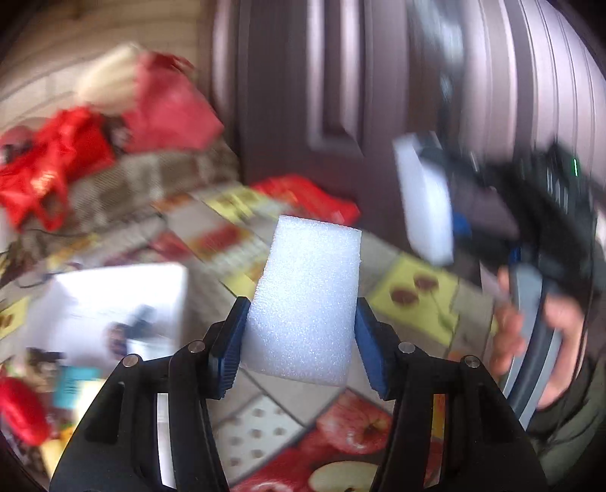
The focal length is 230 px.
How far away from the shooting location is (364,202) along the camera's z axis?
0.645 m

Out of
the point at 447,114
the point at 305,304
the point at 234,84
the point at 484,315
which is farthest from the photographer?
the point at 234,84

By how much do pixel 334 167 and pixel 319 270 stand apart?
625 mm

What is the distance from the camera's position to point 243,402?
163 millimetres

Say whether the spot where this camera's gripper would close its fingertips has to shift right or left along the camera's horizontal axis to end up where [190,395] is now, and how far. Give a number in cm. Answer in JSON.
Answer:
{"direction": "left", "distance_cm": 3.0}

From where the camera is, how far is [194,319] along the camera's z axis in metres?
0.237

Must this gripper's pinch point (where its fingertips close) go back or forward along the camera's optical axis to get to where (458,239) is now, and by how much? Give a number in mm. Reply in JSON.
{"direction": "forward", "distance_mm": 40}

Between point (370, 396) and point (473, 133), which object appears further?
point (473, 133)

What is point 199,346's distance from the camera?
0.243ft

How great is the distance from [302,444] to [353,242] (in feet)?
0.515

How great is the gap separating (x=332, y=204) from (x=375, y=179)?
0.520ft

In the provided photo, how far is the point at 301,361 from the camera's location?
92mm

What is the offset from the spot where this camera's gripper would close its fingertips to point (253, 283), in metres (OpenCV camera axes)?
(-0.057, 0.010, 0.161)

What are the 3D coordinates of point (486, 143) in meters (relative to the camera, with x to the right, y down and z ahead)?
(0.400, -0.224, 0.341)

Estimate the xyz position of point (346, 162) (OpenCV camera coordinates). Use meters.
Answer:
(0.137, -0.249, 0.641)

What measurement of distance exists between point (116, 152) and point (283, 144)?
589 mm

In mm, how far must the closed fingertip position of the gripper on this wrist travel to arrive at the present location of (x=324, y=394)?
103

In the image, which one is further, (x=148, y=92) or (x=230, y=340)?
(x=148, y=92)

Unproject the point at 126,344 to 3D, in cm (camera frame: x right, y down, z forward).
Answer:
(-16.2, 9.1, 16.0)

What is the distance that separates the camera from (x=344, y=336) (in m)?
0.098

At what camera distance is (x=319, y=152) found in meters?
0.698

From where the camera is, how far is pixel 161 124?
18.52 inches

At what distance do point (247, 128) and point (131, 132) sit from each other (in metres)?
0.361

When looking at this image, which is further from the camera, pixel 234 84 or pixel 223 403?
pixel 234 84

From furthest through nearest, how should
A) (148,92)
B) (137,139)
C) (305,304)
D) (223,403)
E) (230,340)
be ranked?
(137,139)
(148,92)
(223,403)
(305,304)
(230,340)

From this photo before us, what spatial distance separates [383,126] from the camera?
1.635 ft

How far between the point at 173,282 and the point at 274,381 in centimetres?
16.7
